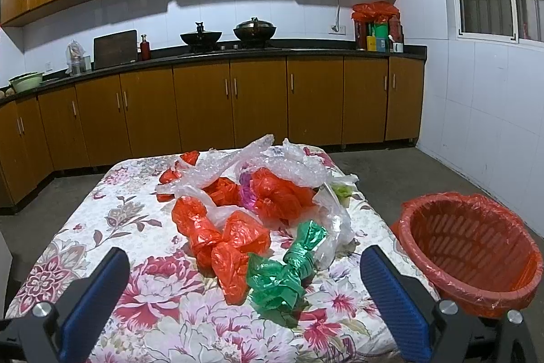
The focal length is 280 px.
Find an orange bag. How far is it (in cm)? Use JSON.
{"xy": [279, 198], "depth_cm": 40.2}
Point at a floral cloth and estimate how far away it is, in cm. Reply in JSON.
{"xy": [176, 352], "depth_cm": 22.4}
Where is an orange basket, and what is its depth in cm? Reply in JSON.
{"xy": [473, 248], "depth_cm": 41.0}
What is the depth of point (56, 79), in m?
1.918
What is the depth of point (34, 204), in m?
1.540
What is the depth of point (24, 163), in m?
1.515
